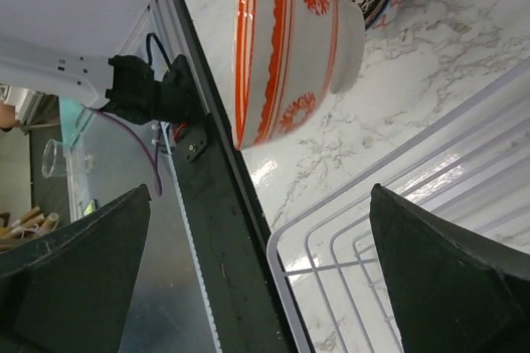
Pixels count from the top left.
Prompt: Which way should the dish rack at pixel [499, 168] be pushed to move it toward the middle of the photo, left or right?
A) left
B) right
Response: A

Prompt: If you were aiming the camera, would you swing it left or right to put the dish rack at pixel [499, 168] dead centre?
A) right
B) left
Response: A

